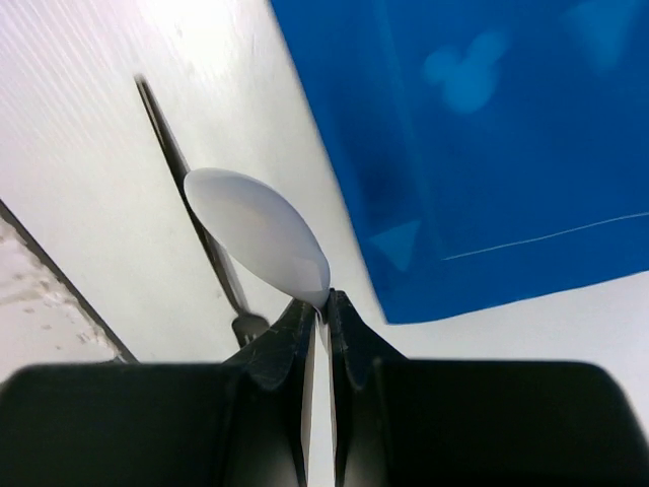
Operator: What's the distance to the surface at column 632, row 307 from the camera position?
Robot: I'd say 25.6 centimeters.
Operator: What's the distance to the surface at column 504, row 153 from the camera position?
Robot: I'd say 20.3 centimeters.
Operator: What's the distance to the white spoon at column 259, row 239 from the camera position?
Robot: I'd say 13.3 centimeters.
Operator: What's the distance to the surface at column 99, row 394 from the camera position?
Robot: I'd say 3.2 centimeters.
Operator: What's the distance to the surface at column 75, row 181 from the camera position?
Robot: I'd say 22.5 centimeters.
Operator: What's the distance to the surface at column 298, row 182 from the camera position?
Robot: I'd say 21.8 centimeters.
